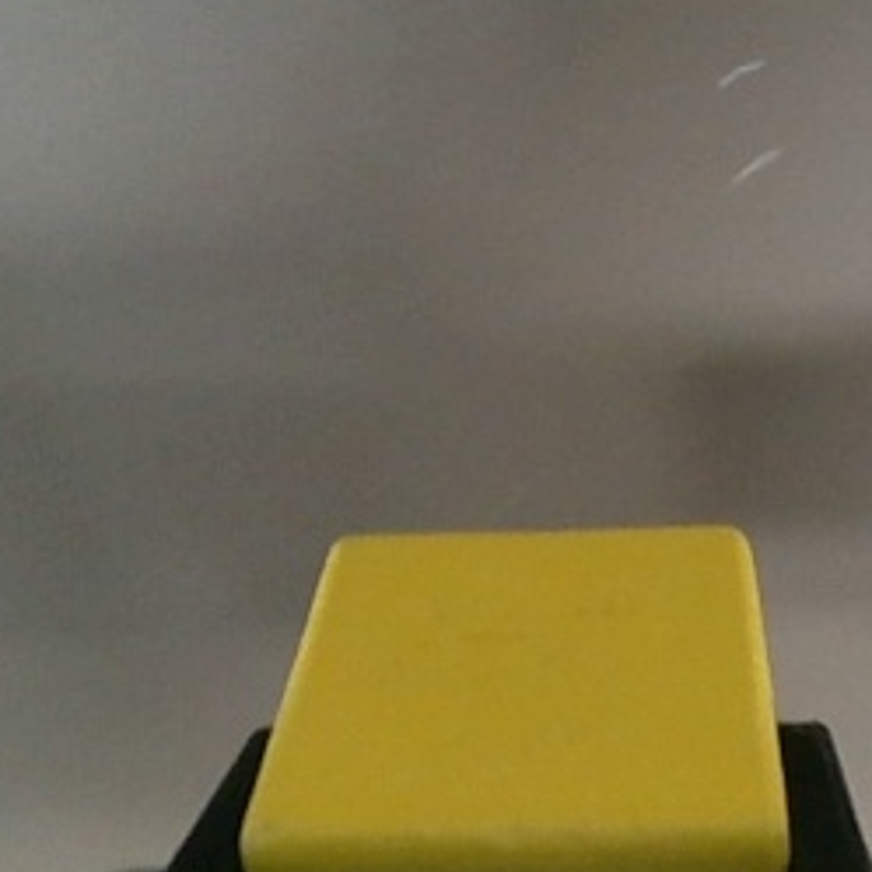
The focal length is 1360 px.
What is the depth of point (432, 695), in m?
0.144
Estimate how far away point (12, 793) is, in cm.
29.1
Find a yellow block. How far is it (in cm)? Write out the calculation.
Position in the image: (516, 824)
Endpoints: (246, 829), (786, 829)
Size in pixels = 786 - 246 = 540 px
Real size ≈ 5.0 cm
Depth = focal length × real size / size in pixels = 1360 × 5.0 / 540 = 12.6 cm
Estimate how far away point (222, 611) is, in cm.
25.3
